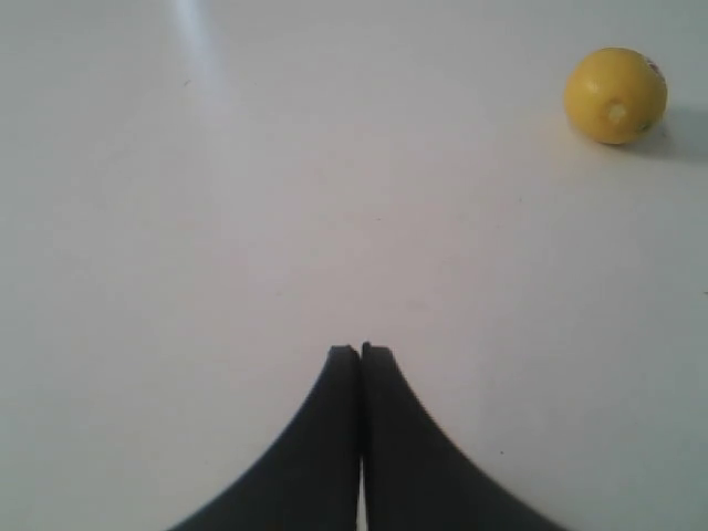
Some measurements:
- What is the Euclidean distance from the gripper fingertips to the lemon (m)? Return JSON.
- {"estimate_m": 0.294}
